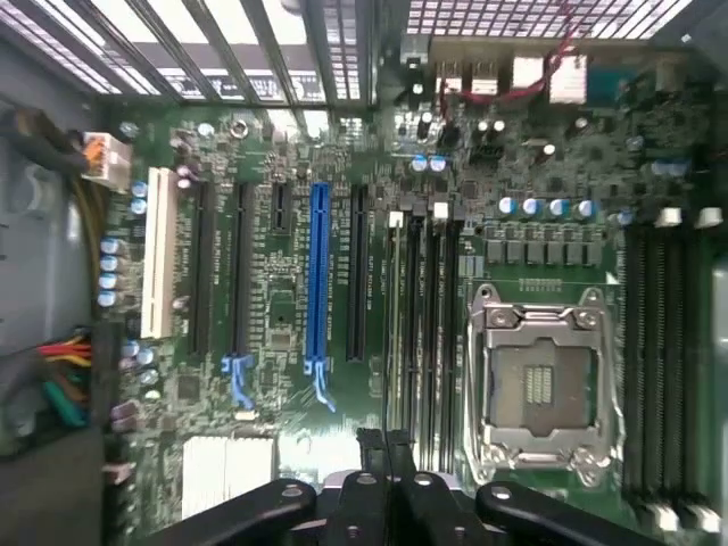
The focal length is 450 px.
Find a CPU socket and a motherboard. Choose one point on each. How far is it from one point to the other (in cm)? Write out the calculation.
CPU socket: pixel (539, 398), depth ~ 22.9 cm
Motherboard: pixel (458, 275), depth ~ 23.4 cm
Offset in the image plane ~ 7.5 cm
Depth offset = 23.4 - 22.9 = 0.5 cm
Distance = sqrt(offset in the image plane**2 + depth offset**2) = sqrt(7.5**2 + 0.5**2) = 7.5 cm
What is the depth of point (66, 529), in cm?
18.5
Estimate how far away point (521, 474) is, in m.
0.23
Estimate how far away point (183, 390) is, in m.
0.23
